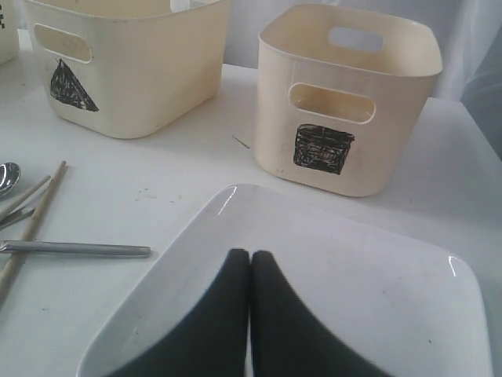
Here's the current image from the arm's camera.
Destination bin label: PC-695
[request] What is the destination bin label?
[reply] The destination bin label is PC-695.
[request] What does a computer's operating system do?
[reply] It manages the computer's hardware and lets other programs run.
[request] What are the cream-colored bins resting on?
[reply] The cream-colored bins are resting on a white tabletop.
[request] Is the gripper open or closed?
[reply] The gripper is closed, with its two fingers close together.
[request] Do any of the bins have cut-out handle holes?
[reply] Yes, they do.
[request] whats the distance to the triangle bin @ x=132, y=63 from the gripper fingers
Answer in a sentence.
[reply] The gap from the gripper tips to the triangle bin @ x=132, y=63 is around 35.3 cm.
